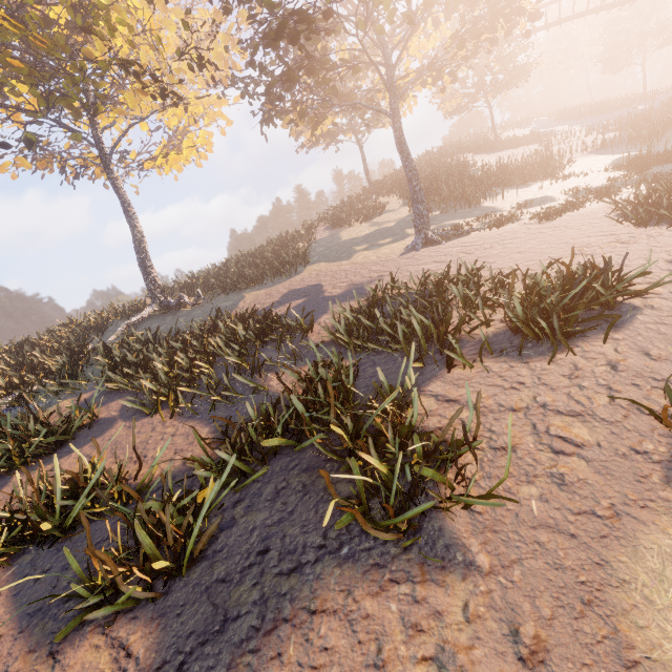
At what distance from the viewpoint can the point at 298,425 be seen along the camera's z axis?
6156mm

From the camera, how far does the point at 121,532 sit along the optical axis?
4.91 meters

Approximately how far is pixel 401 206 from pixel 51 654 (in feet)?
95.3

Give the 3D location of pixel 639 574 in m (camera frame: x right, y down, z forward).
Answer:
(2.71, 2.13, 3.00)

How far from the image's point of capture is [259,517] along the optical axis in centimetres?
447

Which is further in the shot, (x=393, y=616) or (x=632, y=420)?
(x=632, y=420)

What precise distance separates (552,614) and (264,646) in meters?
2.56

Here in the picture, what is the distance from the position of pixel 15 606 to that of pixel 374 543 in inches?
183

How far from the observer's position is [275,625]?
3.22 metres

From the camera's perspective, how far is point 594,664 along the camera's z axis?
8.37 feet

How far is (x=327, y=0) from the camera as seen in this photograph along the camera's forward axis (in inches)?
469

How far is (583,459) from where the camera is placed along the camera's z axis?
13.4 ft

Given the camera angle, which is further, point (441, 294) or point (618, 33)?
point (618, 33)

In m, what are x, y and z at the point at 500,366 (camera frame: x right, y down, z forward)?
(2.96, 0.56, 6.04)

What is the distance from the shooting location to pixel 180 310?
60.6 ft

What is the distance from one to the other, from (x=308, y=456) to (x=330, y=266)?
47.8 ft

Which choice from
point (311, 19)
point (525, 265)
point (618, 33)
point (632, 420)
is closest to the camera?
point (632, 420)

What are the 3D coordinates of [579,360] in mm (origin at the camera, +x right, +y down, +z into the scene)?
(4103, 417, 5672)

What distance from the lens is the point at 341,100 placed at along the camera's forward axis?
21.2 meters

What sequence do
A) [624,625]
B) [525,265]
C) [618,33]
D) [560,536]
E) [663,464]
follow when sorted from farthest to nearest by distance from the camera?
[618,33], [525,265], [663,464], [560,536], [624,625]

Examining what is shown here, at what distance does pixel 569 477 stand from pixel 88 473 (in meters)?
7.29

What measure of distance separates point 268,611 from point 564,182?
25768 mm

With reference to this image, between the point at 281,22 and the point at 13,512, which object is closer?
the point at 13,512
